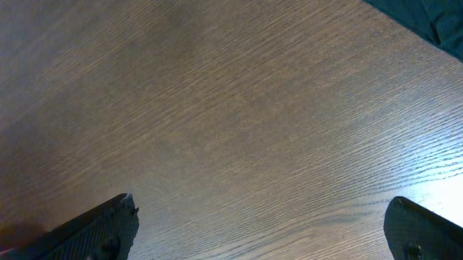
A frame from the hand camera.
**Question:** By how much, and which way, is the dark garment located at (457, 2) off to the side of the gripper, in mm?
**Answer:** right by 165

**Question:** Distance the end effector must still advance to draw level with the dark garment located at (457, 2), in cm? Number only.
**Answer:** 17.1

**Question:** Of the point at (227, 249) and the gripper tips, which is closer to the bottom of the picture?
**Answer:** the point at (227, 249)

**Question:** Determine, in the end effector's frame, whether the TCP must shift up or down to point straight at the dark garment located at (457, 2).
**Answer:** up

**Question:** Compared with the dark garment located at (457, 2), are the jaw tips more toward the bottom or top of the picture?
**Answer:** bottom

